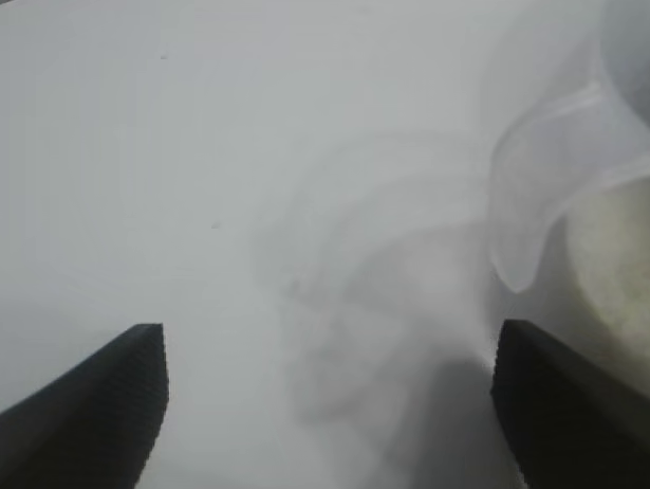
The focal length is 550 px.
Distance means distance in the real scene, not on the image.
Question: I'm wondering how far the spot at pixel (54,431) is from the spot at pixel (575,386). Use a full sentence.
Answer: The real-world distance between the spot at pixel (575,386) and the spot at pixel (54,431) is approximately 80 millimeters.

Question: How far does the camera sit from the spot at pixel (58,424)? Use a full sentence.
Answer: The estimated depth of the spot at pixel (58,424) from the camera is 81 millimeters.

Question: the depth at the spot at pixel (575,386)? Use a full sentence.
Answer: The spot at pixel (575,386) appears at a camera distance of 90 millimeters.

